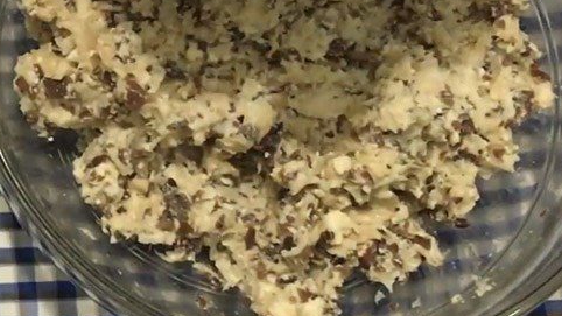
Along the camera's viewing axis, the minced pork stuffing at <276, 95> is 46.7 cm out.
The z-distance from the camera to the spot at pixel <273, 0> is 46.7 cm.
The depth of the spot at pixel <458, 307> is 48.2 cm.
